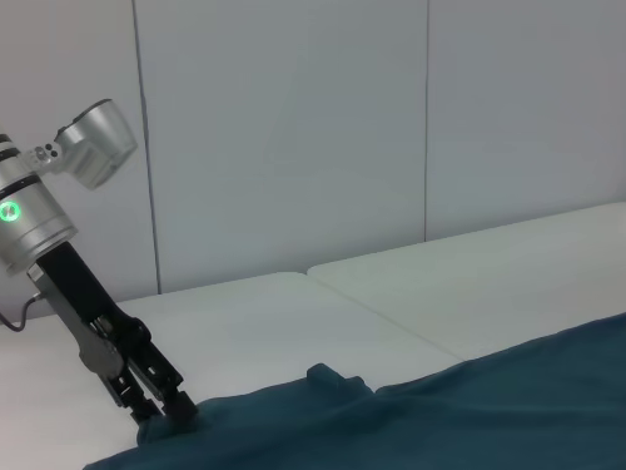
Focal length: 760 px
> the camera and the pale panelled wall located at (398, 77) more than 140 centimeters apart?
No.
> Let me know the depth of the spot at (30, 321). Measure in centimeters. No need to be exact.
About 82 centimeters.
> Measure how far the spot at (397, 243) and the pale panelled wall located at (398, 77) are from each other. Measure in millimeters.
About 229 millimeters.
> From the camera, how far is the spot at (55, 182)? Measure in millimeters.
About 825 millimeters.
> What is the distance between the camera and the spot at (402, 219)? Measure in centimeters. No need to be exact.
About 104 centimeters.
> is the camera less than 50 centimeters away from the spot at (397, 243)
No.
